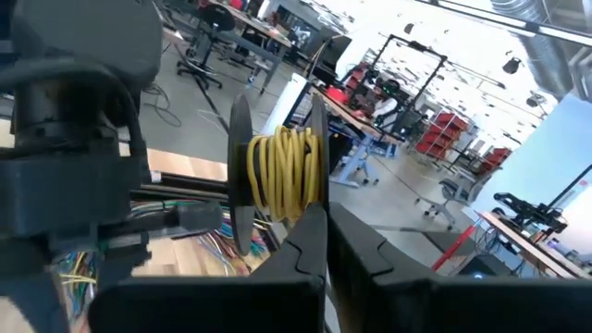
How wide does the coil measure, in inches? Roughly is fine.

1 inch.

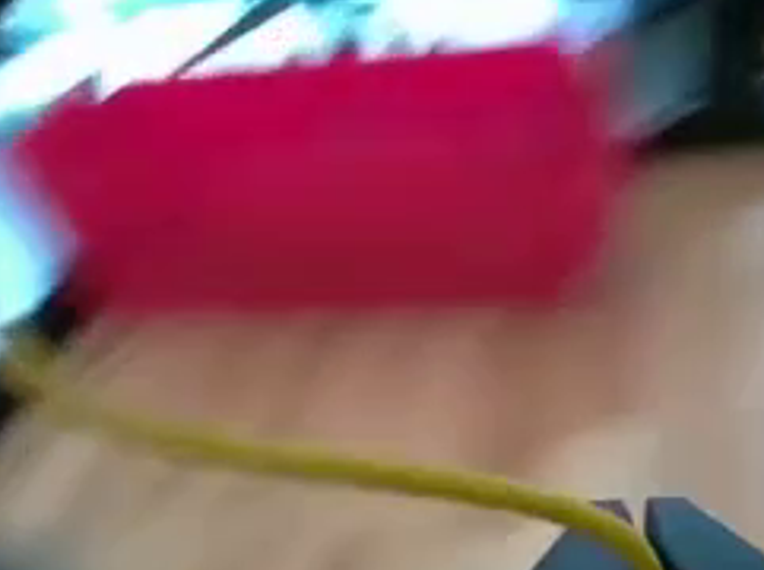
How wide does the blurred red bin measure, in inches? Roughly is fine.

5 inches.

